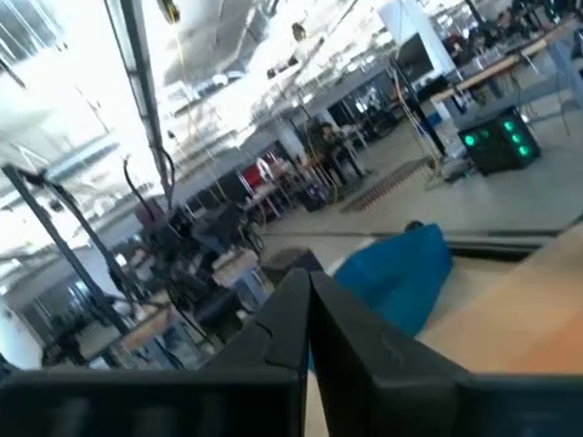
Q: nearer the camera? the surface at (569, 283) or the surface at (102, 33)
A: the surface at (569, 283)
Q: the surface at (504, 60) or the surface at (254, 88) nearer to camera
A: the surface at (504, 60)
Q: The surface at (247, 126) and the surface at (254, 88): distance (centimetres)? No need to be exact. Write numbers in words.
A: fifty centimetres
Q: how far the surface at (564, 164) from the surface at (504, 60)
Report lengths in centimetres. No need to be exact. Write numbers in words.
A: ninety-one centimetres
